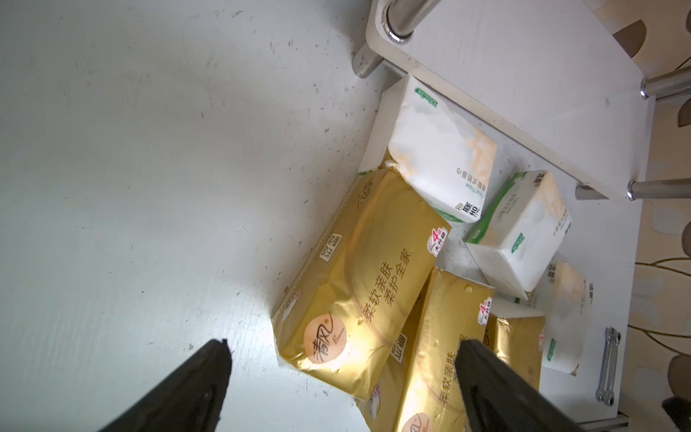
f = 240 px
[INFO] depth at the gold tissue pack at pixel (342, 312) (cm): 17
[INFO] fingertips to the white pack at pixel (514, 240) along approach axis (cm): 18
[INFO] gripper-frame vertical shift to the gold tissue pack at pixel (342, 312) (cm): 5 down
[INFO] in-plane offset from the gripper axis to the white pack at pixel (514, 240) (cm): 20 right, then 6 down
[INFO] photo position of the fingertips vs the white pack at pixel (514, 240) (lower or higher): lower
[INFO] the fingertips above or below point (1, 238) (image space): below
